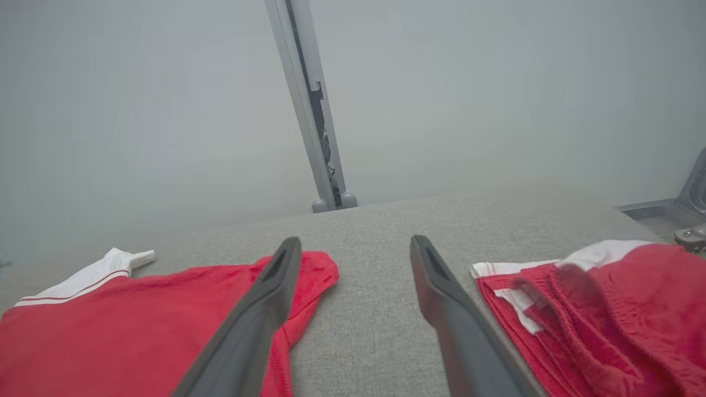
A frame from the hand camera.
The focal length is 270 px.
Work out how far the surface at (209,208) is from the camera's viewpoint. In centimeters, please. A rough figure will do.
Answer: 69 cm.
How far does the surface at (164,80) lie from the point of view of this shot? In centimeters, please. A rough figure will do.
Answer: 54 cm.
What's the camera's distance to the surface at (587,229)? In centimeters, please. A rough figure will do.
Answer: 27 cm.
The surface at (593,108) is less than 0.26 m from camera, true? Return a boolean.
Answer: False
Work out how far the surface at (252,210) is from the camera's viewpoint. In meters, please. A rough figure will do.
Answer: 0.70 m.
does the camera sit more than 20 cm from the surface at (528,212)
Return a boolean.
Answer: True
